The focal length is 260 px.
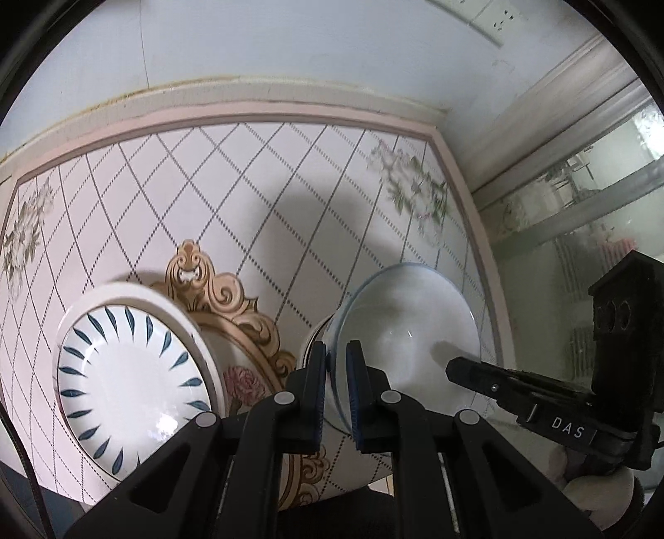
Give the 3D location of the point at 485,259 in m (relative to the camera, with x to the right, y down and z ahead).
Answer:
(0.255, -0.038, 0.379)

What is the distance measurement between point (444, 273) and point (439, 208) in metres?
0.11

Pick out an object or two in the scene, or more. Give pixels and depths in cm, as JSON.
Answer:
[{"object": "bowl", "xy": [411, 332], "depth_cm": 17.9}, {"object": "leaf-patterned plate", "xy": [133, 373], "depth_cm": 17.5}, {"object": "worktop", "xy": [233, 187], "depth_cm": 26.8}]

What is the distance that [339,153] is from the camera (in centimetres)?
33.0

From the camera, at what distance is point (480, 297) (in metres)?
0.35

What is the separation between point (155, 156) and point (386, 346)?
346mm

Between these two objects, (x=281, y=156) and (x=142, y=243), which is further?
(x=281, y=156)

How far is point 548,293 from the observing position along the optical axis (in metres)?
0.38

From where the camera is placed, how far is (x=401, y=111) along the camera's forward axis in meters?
0.39

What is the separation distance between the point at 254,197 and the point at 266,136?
105 millimetres

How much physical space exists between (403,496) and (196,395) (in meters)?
0.20

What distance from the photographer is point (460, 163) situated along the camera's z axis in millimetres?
450

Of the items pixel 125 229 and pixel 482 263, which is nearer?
pixel 125 229

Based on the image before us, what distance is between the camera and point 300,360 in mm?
248

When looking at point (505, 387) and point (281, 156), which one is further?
point (281, 156)

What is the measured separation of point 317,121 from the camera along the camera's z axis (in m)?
0.33

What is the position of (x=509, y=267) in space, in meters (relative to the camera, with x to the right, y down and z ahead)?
(0.388, -0.033, 0.471)

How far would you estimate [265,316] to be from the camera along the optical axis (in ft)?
0.81
